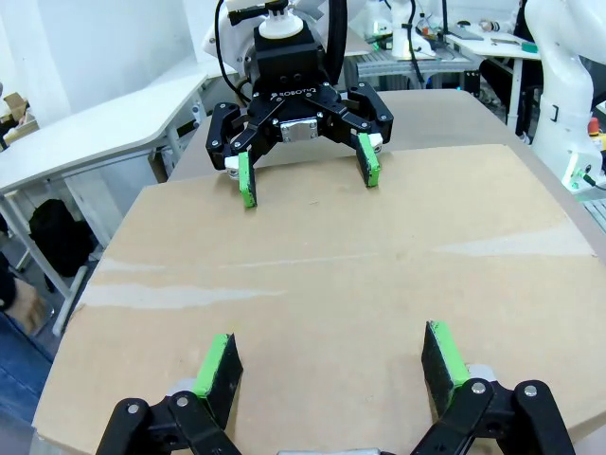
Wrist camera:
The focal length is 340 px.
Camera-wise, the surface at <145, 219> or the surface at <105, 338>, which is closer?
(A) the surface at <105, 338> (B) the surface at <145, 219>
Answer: A
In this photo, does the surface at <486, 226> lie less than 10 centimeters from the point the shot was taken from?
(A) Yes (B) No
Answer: B
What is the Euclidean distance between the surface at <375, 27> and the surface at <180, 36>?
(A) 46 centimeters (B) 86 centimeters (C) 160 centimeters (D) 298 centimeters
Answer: C
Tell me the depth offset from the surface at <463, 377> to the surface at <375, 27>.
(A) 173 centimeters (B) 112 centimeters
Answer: A
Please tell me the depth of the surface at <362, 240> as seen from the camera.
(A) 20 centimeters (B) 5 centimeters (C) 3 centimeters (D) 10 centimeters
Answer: A
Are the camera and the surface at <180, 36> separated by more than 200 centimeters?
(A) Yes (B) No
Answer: A
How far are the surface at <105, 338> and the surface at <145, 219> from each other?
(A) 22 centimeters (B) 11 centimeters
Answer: B
